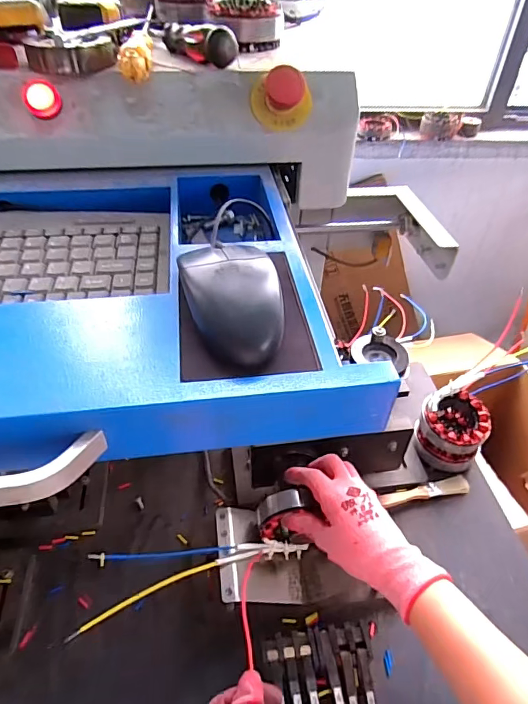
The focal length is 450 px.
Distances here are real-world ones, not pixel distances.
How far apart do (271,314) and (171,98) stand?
0.953 feet

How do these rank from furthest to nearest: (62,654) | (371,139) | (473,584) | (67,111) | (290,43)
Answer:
1. (290,43)
2. (371,139)
3. (473,584)
4. (62,654)
5. (67,111)

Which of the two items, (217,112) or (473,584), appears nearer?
(217,112)

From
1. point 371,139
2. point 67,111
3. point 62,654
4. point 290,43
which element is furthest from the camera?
point 290,43

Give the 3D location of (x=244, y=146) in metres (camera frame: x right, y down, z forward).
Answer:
(-0.020, -0.203, 0.447)

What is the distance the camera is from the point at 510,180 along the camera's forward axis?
125.5 cm

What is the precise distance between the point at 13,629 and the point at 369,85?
1.472m

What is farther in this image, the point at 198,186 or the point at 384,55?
the point at 384,55

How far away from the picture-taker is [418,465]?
0.624 metres

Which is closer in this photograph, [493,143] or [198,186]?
[198,186]

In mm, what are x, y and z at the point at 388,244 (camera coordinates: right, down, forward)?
(156, -135, 565)

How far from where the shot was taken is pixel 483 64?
117.1cm

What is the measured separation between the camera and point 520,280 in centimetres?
141.7

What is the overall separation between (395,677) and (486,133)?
4.151 ft

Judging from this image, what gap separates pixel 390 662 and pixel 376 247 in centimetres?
46.7

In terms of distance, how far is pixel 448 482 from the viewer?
0.611m

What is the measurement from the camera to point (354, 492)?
0.432 metres

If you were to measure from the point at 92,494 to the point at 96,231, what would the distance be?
360mm

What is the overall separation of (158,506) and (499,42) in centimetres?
132.8

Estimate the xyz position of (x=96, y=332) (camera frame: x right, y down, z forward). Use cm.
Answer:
(-11.9, -1.4, 32.1)

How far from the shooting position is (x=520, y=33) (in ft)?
3.615

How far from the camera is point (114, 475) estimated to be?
2.038 ft

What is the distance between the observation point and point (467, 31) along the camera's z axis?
1156 millimetres
